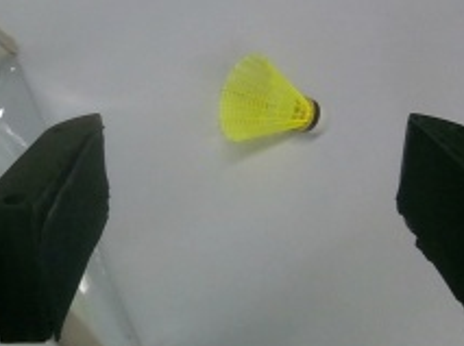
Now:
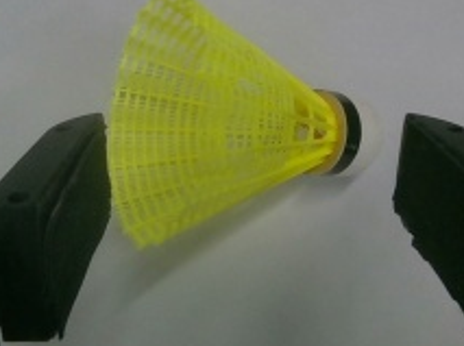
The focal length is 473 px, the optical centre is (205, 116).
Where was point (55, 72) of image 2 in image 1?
[200, 78]
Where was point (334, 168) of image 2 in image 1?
[306, 129]
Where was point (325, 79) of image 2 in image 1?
[309, 95]
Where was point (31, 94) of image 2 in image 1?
[191, 86]
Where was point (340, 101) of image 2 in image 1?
[313, 102]
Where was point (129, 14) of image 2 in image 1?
[229, 57]
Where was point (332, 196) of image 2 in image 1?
[306, 143]
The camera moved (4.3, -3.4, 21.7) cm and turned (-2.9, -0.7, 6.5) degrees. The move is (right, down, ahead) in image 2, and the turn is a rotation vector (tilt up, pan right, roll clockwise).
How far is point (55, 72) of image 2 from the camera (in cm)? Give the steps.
Same point in image 1: (200, 78)
Lens distortion: small
Without the rotation = (200, 78) rotated by (2.9, 0.7, -6.5) degrees = (200, 54)
Shift in x = 200 − 55 = 145 px
Pixels from centre = 200 − 205 = -5 px
Depth = (focal length × move right − pixels from centre × move ahead) ÷ shift = (473 × 4.3 − (-5) × 21.7) ÷ 145 = (2033.9 − (-108.5)) ÷ 145 = 2142.4 ÷ 145 = 14.8 cm
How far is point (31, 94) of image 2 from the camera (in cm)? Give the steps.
Same point in image 1: (191, 86)
Lens distortion: small
Without the rotation = (191, 86) rotated by (2.9, 0.7, -6.5) degrees = (192, 63)
Shift in x = 192 − 31 = 161 px
Pixels from centre = 192 − 205 = -13 px
Depth = (focal length × move right − pixels from centre × move ahead) ÷ shift = (473 × 4.3 − (-13) × 21.7) ÷ 161 = (2033.9 − (-282.1)) ÷ 161 = 2316 ÷ 161 = 14.4 cm
